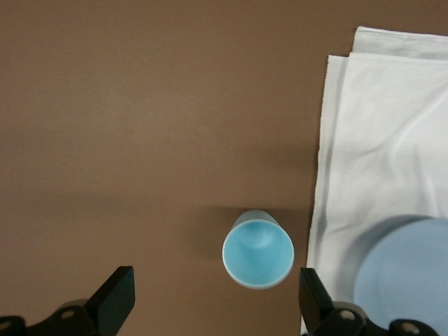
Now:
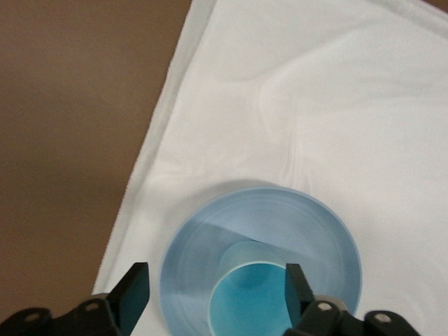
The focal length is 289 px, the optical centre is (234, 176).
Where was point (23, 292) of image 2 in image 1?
[257, 331]
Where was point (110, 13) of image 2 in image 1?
[269, 134]
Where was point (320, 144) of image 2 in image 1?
[443, 177]
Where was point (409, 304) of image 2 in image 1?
out of view
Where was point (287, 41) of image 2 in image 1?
[399, 111]
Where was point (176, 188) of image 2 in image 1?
[343, 238]
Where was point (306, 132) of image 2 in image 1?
[430, 171]
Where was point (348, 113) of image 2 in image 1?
out of view
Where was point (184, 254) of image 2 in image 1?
[361, 282]
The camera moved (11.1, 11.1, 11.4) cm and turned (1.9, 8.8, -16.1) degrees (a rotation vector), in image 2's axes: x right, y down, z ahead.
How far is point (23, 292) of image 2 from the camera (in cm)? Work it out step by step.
In image 1: (257, 331)
Lens distortion: small
With the camera's turn undone = (257, 331) rotated by (-1.9, -8.8, 16.1) degrees = (166, 339)
Shift in x = 166 - 23 = 143 px
Pixels from centre = 166 - 234 = -68 px
Depth = (focal length * move right - pixels from centre * move ahead) / shift = (289 * 11.1 - (-68) * 11.4) / 143 = (3207.9 - (-775.2)) / 143 = 3983.1 / 143 = 27.9 cm
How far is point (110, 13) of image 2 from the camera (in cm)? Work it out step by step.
In image 1: (269, 134)
Lens distortion: small
With the camera's turn undone = (269, 134) rotated by (-1.9, -8.8, 16.1) degrees = (234, 149)
Shift in y = 149 - 13 = 136 px
Pixels from centre = 149 - 176 = -27 px
Depth = (focal length * move down - pixels from centre * move ahead) / shift = (289 * 11.1 - (-27) * 11.4) / 136 = (3207.9 - (-307.8)) / 136 = 3515.7 / 136 = 25.9 cm
